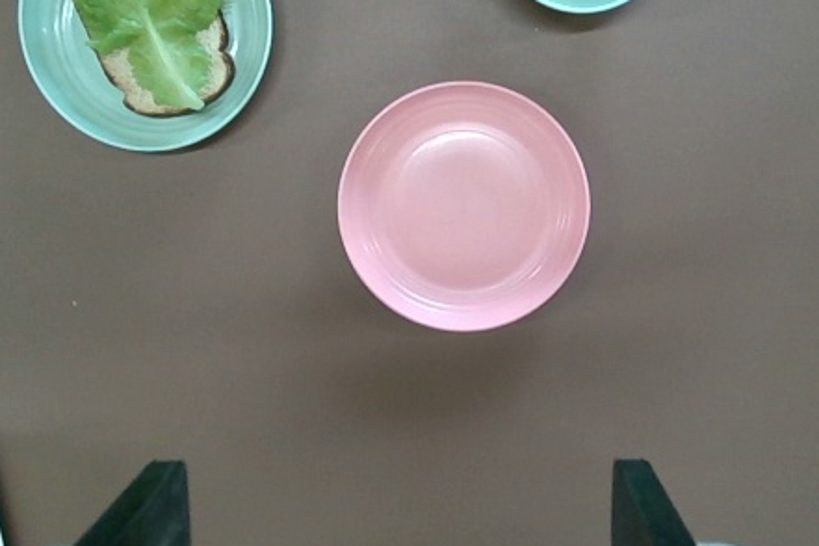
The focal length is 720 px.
**So how far away from us is the pink plate at x=465, y=207 in this picture? I need it in cm. Digits only.**
58.2

**Width across the pink plate at x=465, y=207, please. I need it in cm. Digits only.**
19.8

